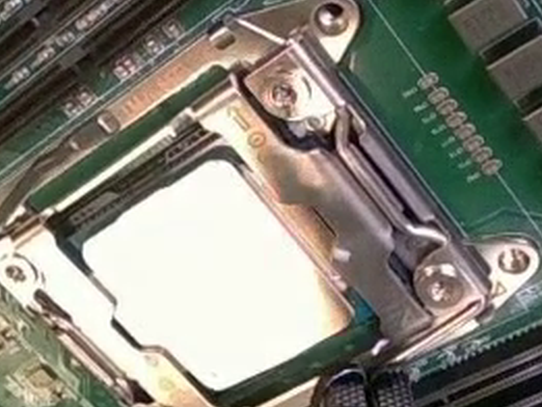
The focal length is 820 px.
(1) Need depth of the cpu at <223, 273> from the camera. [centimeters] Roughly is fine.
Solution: Approximately 15 cm.
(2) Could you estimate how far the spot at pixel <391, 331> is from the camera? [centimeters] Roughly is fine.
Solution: Approximately 15 cm.
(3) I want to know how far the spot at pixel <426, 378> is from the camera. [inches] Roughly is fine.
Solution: Approximately 7 in.
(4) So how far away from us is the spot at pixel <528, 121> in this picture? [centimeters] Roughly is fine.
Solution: Approximately 13 cm.
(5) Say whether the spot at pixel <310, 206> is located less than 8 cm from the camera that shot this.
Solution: No.
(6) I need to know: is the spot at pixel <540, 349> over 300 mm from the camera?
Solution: No.
